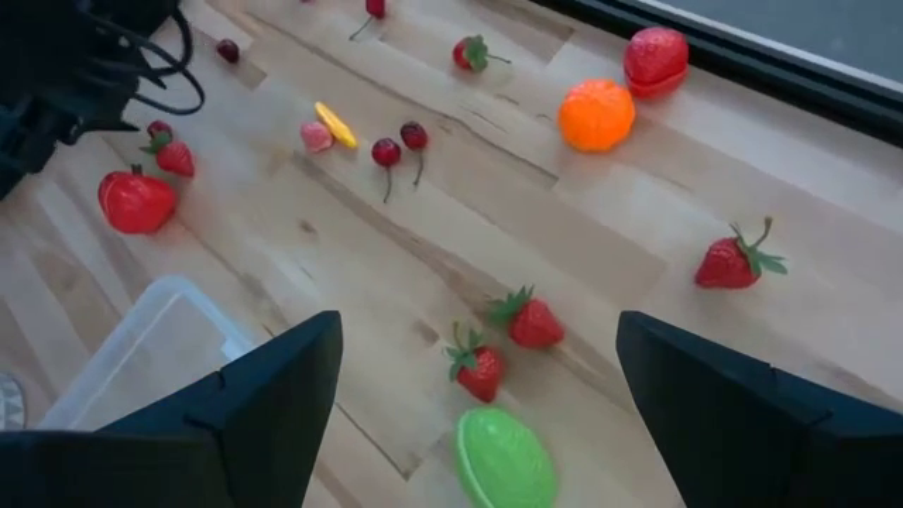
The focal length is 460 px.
Imagine a barrier running down the left edge of the frame. Which would be nearer to it sideways, the orange located at (597,112) or the red fruit located at (735,261)? -> The orange.
Suppose the picture is shown in a mirror. Does the red fruit located at (735,261) then appear on the right? -> No.
